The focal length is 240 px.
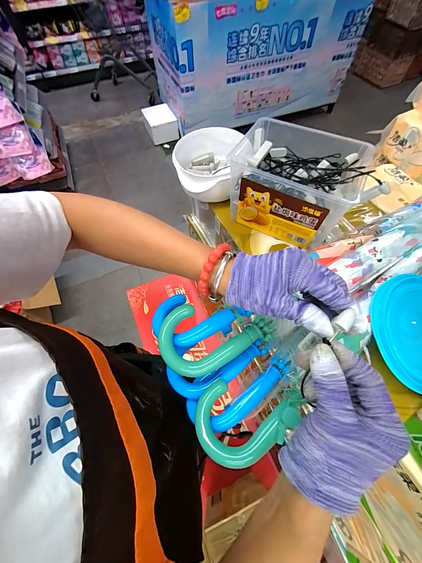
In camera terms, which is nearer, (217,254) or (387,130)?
(217,254)

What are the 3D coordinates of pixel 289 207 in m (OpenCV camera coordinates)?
(0.118, -0.112, 0.362)

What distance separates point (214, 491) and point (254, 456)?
40.15 inches

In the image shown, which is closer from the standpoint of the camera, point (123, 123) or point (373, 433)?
point (373, 433)

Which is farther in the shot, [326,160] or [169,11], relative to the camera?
[169,11]

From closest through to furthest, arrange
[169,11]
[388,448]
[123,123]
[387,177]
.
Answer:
[388,448] → [387,177] → [169,11] → [123,123]

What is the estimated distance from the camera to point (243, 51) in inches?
63.94

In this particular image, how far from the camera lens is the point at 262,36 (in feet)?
5.20

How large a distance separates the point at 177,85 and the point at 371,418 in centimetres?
225.6

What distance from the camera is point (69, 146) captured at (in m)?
2.26

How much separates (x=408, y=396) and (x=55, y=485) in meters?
0.38

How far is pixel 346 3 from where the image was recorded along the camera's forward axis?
1596 millimetres

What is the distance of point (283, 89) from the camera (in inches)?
75.03

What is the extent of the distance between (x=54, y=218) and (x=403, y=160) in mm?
860

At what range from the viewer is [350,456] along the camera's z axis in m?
0.16

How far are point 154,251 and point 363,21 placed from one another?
8.586 feet

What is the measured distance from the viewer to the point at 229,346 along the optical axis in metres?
0.29

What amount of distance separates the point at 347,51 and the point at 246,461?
2.73 meters

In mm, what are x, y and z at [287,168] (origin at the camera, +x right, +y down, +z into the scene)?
(128, -187, 398)

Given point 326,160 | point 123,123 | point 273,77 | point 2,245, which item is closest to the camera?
point 2,245

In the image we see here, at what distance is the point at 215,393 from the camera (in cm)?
28.5

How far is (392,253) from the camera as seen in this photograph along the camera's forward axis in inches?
13.60

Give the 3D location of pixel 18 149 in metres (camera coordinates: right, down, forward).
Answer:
(-1.091, -0.745, 1.356)
